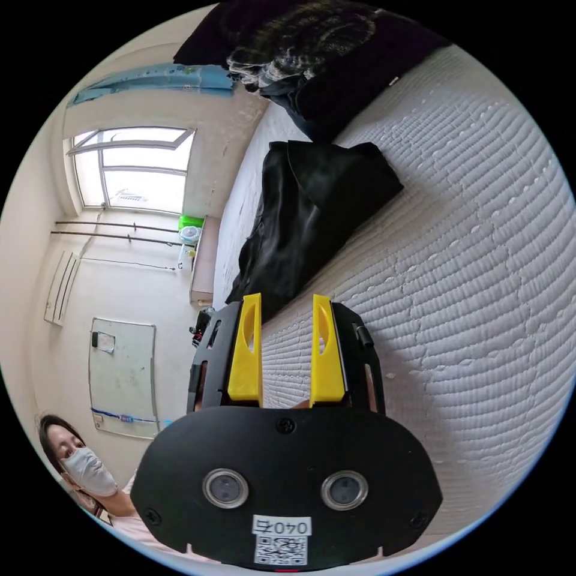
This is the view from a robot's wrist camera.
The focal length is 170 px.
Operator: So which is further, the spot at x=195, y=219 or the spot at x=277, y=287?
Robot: the spot at x=195, y=219
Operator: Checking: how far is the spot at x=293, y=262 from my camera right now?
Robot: 23.7 cm
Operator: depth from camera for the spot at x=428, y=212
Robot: 10.1 cm
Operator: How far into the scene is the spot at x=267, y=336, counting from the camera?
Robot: 35.1 cm
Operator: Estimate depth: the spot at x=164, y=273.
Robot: 212.5 cm
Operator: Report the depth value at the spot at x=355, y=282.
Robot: 16.9 cm
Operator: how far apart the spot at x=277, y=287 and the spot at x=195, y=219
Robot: 296.8 cm
